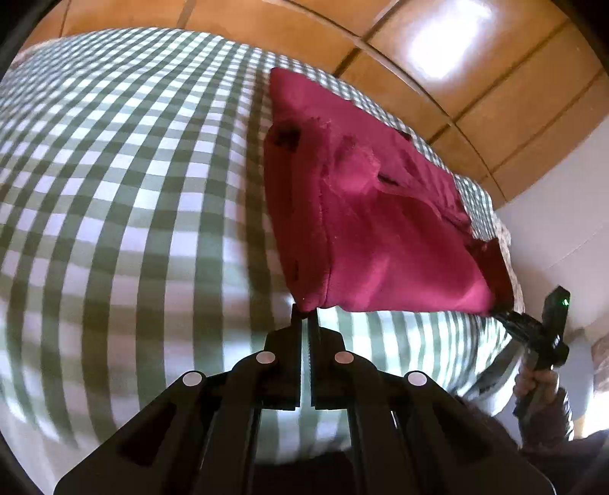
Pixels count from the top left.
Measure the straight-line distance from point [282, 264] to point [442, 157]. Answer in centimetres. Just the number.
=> 82.4
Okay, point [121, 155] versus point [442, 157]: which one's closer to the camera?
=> point [121, 155]
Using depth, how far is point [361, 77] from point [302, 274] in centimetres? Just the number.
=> 56.3
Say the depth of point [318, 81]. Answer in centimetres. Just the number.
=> 36.3
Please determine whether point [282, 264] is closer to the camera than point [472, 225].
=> Yes
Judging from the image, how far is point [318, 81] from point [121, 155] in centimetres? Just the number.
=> 39.2
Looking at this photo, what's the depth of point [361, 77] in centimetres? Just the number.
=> 44.6
